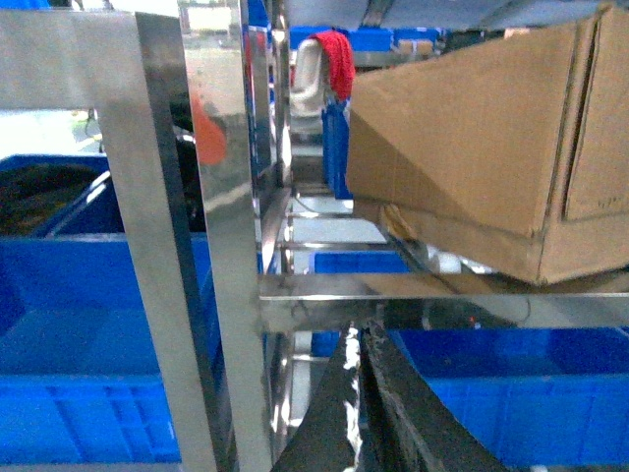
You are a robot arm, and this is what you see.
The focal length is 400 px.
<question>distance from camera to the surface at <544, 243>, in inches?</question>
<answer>12.3 in from the camera.</answer>
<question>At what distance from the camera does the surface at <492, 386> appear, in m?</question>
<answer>About 0.590 m from the camera.</answer>
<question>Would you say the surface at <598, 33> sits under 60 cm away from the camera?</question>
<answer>Yes.</answer>
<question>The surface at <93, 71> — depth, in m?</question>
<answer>Its depth is about 0.242 m.</answer>
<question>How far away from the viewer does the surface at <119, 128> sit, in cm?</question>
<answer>The depth is 26.1 cm.</answer>
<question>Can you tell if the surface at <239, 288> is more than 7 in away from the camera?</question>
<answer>Yes.</answer>
